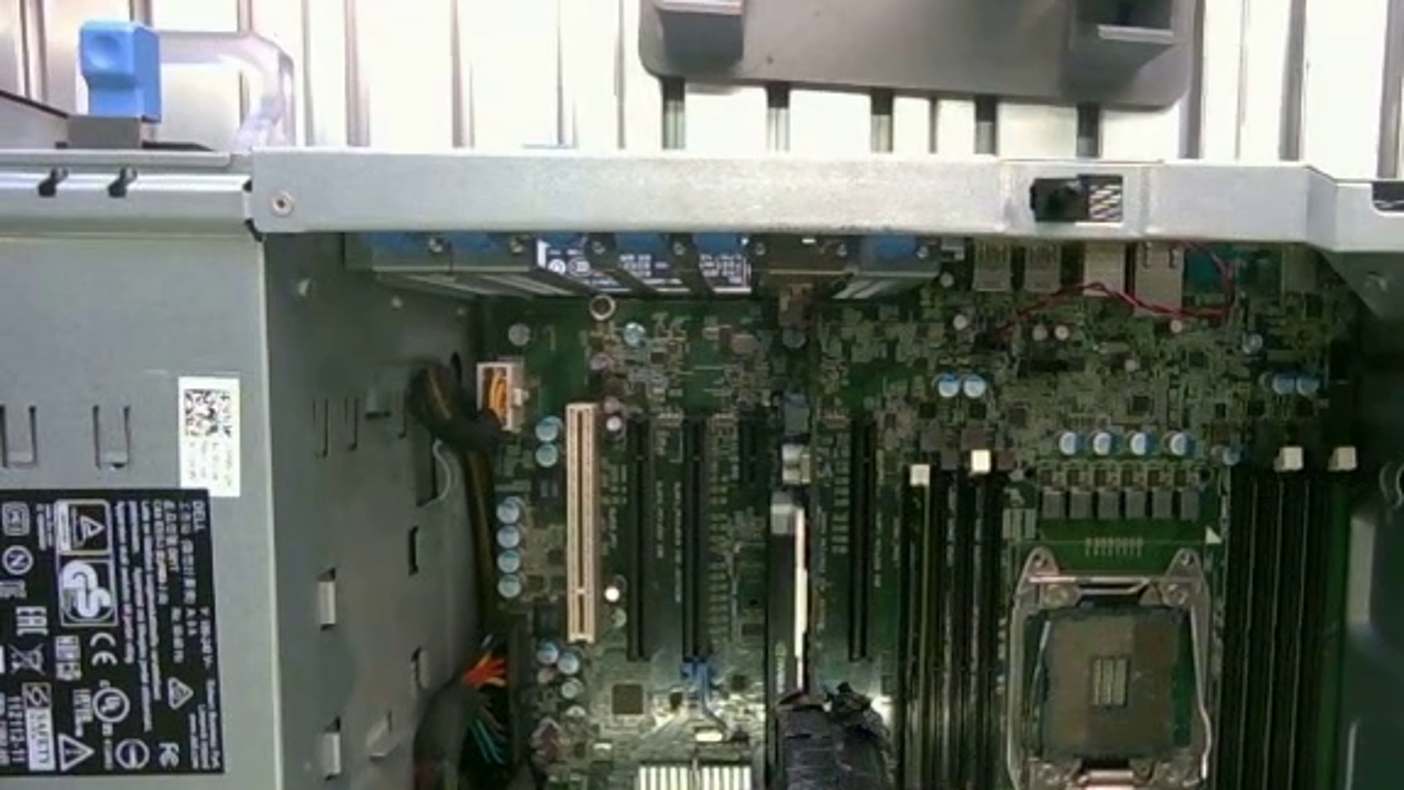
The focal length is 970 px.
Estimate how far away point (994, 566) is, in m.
0.358
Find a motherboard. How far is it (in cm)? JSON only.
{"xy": [991, 500], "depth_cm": 35.7}
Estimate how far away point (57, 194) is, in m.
0.198
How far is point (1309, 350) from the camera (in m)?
0.358
